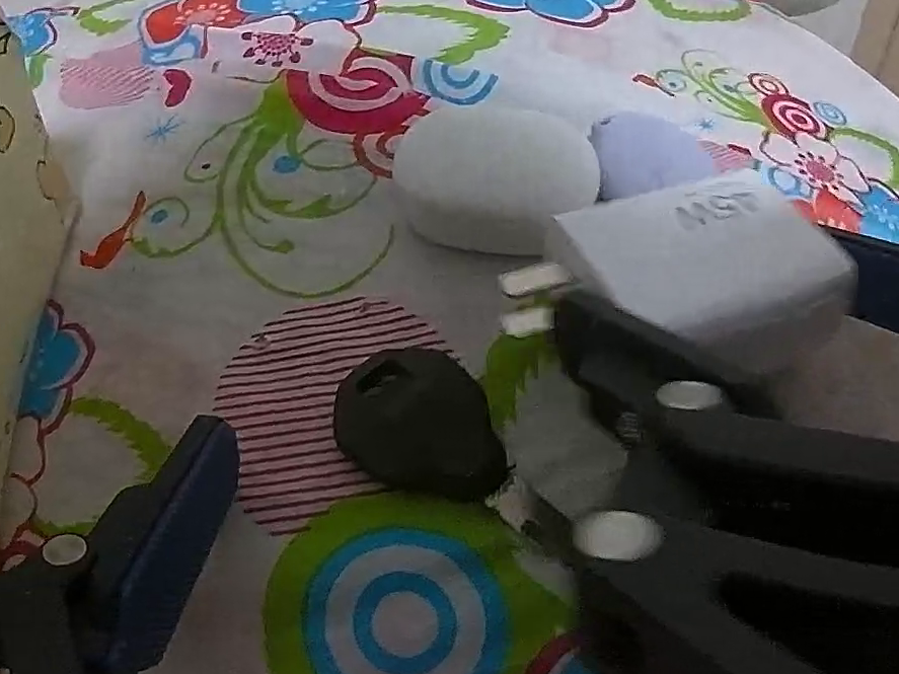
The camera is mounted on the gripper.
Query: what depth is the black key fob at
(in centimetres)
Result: ~12.1 centimeters
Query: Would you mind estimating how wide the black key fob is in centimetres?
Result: ~3.4 centimeters
